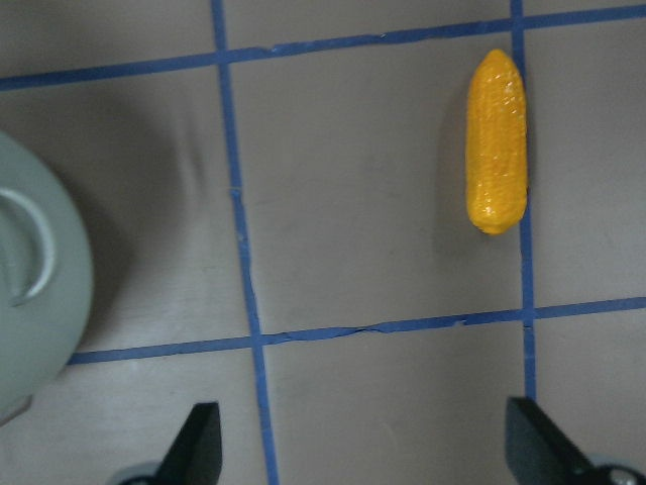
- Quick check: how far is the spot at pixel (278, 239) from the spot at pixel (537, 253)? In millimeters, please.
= 222
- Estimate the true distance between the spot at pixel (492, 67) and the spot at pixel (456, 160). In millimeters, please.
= 75
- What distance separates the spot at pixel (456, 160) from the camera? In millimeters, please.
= 388
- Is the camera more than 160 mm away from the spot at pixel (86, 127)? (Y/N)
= Y
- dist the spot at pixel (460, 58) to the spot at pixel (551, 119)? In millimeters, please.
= 91
